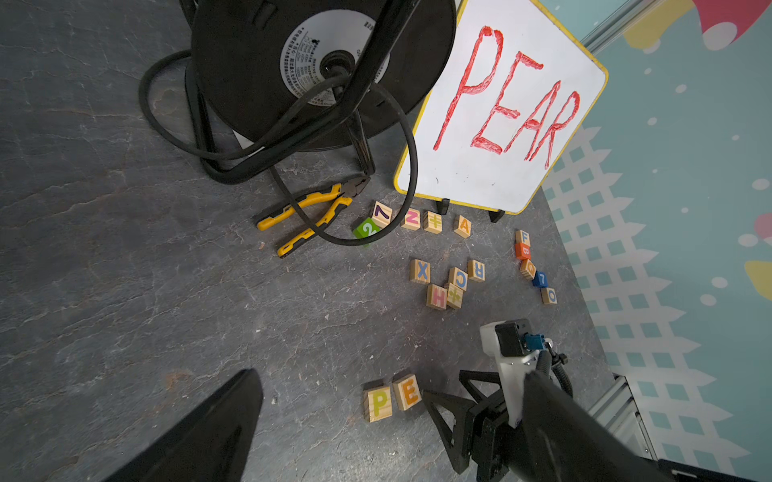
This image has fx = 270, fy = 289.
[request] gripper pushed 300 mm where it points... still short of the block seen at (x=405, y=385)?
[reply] no
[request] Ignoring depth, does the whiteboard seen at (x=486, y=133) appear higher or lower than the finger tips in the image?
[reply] The whiteboard seen at (x=486, y=133) is higher in the image.
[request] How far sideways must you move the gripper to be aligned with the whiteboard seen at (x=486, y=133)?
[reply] That's 15.5 cm to the right.
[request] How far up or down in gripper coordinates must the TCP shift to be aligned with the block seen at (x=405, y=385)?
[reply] Move 22.8 cm down.
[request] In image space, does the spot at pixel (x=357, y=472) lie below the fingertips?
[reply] Yes.
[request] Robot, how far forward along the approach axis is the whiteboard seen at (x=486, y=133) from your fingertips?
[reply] 38.8 cm from the fingertips.
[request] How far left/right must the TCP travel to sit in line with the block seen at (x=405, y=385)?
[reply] Looks like 2.1 cm to the right.
